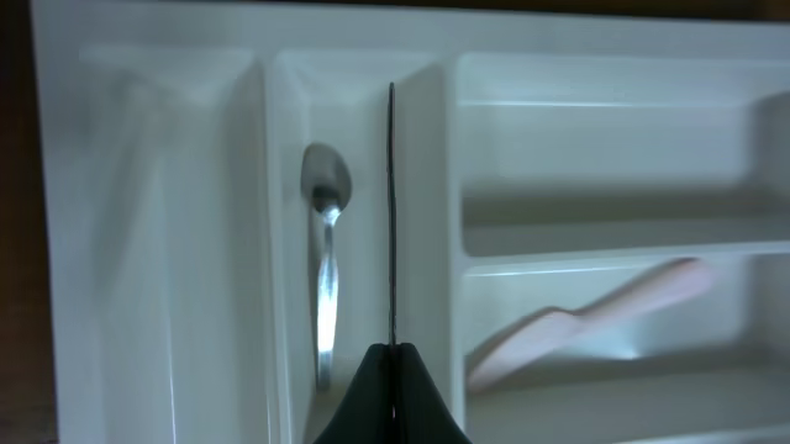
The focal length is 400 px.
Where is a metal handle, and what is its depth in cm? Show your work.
Location: (327, 270)
Endpoints: (325, 389), (329, 207)
Apparent span = √((329 - 325)² + (389 - 207)²) = 182 px
Physical span ≈ 10.3 cm
Distance from the camera = focal length · physical span / apparent span = 400 · 10.3 / 182 = 22.6 cm
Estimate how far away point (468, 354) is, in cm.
24.3
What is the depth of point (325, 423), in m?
0.217
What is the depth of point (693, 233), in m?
0.231
